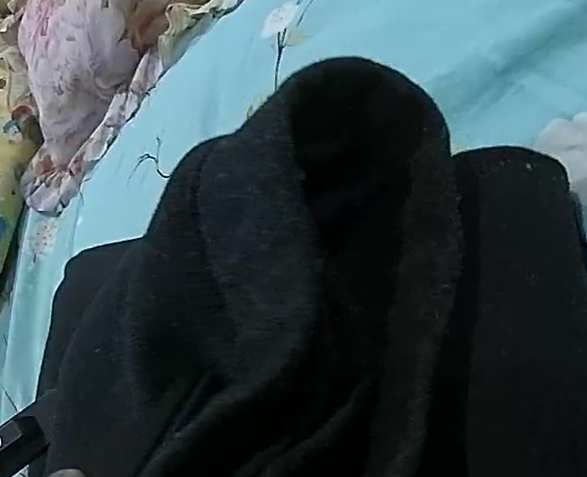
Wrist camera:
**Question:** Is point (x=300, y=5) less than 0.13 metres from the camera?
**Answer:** no

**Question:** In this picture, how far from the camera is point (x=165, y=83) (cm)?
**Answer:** 44.6 centimetres

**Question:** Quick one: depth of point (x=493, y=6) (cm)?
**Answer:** 17.6 centimetres

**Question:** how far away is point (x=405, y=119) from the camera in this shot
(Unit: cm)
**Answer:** 10.9 centimetres

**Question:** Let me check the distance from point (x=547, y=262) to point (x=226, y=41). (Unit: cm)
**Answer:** 32.2 centimetres

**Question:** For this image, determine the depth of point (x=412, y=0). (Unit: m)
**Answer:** 0.225 metres

